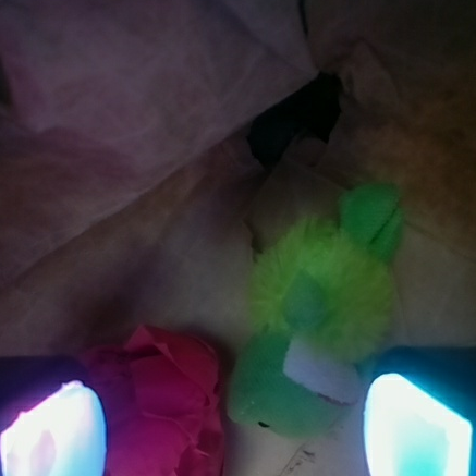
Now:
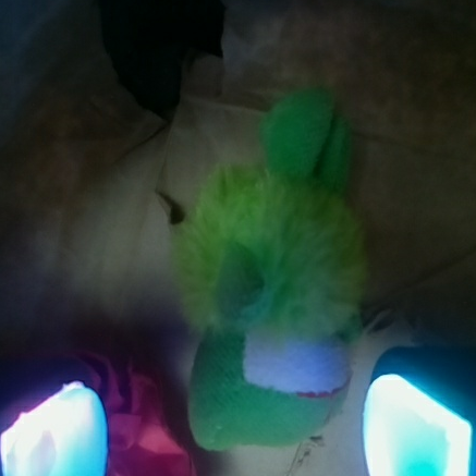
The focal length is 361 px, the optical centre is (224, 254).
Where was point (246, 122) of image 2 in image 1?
[326, 191]
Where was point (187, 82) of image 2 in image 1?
[293, 149]
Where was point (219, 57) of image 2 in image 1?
[325, 142]
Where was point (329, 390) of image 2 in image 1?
[341, 401]
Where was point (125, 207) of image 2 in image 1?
[215, 225]
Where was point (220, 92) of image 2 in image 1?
[315, 163]
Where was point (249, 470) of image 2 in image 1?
[247, 464]
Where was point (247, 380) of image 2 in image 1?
[284, 373]
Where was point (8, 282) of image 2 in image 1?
[116, 251]
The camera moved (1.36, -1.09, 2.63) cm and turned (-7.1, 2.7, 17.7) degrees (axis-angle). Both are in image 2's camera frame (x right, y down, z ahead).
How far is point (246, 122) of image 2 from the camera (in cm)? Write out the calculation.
Same point in image 1: (326, 191)
Lens distortion: small
Without the rotation = (326, 191) rotated by (7.1, -2.7, -17.7) degrees = (280, 119)
Parallax in x = 280 - 246 = 34 px
Pixels from centre = 280 - 224 = 56 px
Depth = (focal length * move right - pixels from centre * move ahead) / parallax = (361 * 1.36 - 56 * 2.63) / 34 = (490.96 - 147.28) / 34 = 343.68 / 34 = 10.1 cm
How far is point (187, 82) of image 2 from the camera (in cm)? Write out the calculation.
Same point in image 1: (293, 149)
Lens distortion: small
Without the rotation = (293, 149) rotated by (7.1, -2.7, -17.7) degrees = (235, 85)
Parallax in x = 235 - 187 = 48 px
Pixels from centre = 235 - 224 = 11 px
Depth = (focal length * move right - pixels from centre * move ahead) / parallax = (361 * 1.36 - 11 * 2.63) / 48 = (490.96 - 28.93) / 48 = 462.03 / 48 = 9.6 cm
